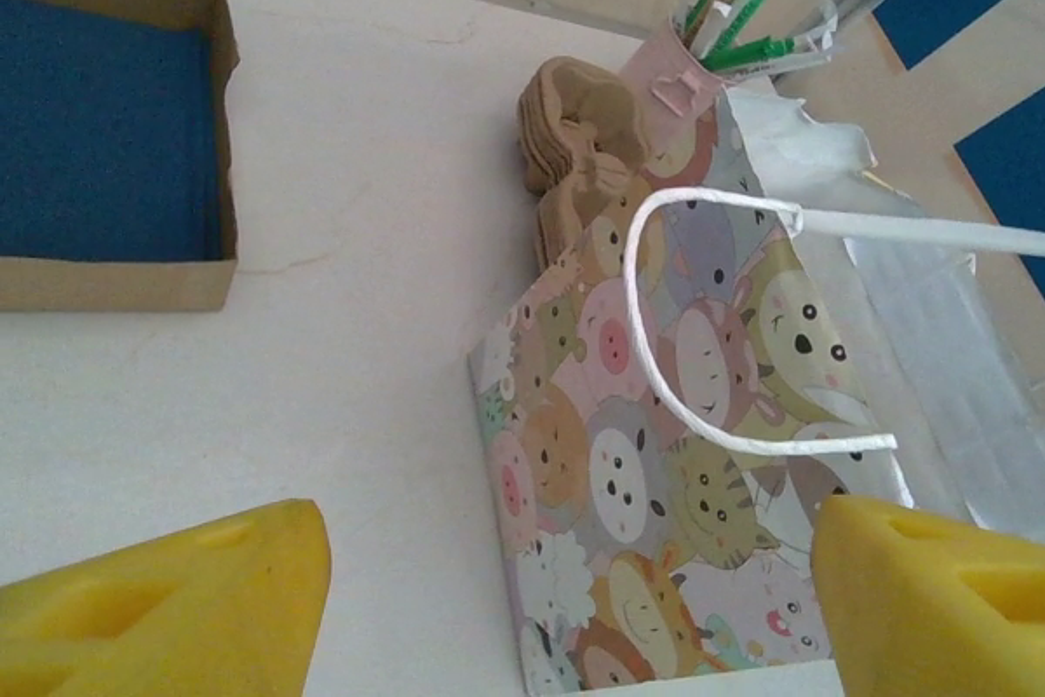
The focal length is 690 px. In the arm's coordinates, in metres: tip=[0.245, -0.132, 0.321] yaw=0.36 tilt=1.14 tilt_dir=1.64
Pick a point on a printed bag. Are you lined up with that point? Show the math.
Printed bag: pixel (655, 544)
Where the gripper would land, going straight down: (216, 686)
Offset right in the picture: about 0.140 m
Offset up in the picture: about 0.048 m
Picture right, in the arm's axes = (cos(yaw), sin(yaw)) = (cos(0.36), sin(0.36)) = (0.936, 0.352)
Picture up, in the arm's axes = (-sin(yaw), cos(yaw)) = (-0.352, 0.936)
Move = offset right * picture right + offset up * picture up = 0.140 * (0.936, 0.352) + 0.048 * (-0.352, 0.936) = (0.114, 0.094) m
Goal = tip + move = (0.245, -0.132) + (0.114, 0.094) = (0.359, -0.038) m
Length of the move = sqrt(0.114^2 + 0.094^2) = 0.148 m
Lined up (within 0.02 m)? 0.148 >= 0.02, so no
